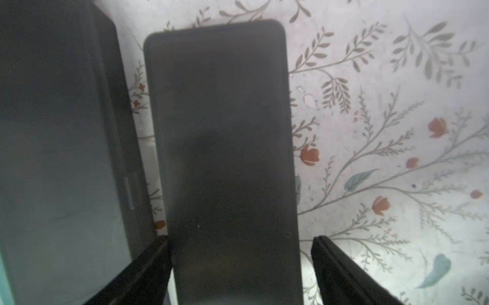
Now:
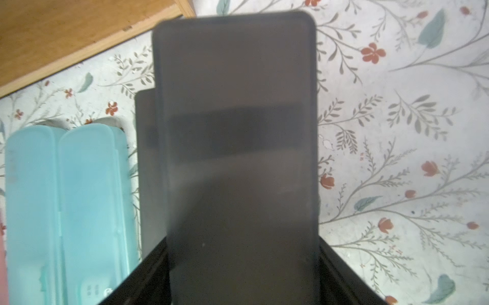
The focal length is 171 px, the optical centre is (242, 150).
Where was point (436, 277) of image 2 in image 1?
[432, 259]
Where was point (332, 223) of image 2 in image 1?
[316, 211]
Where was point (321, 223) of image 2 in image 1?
[301, 212]
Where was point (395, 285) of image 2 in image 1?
[388, 274]
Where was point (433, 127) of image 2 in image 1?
[446, 71]
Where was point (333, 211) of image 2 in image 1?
[318, 194]
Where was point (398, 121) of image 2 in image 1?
[405, 62]
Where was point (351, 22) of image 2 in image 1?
out of view
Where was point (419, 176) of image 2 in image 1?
[425, 138]
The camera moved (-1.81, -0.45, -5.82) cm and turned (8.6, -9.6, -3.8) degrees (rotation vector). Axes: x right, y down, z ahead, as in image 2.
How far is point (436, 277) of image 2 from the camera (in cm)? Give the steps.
Match in image 1: (432, 259)
Lens distortion: small, but non-square pixels can throw off triangulation
Depth ≈ 13.9 cm
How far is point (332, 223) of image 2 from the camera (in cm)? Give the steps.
Match in image 1: (316, 211)
Lens distortion: small, but non-square pixels can throw off triangulation
Depth ≈ 15.5 cm
